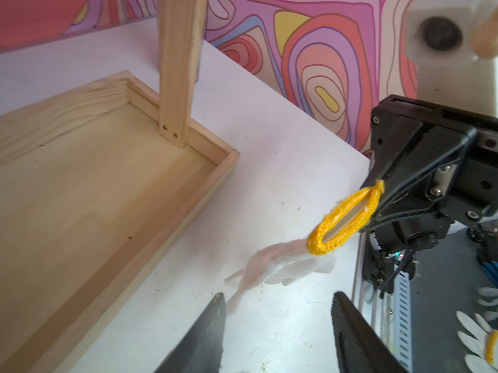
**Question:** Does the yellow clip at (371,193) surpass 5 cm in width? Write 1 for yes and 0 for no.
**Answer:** 0

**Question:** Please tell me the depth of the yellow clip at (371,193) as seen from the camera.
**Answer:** ~14.2 cm

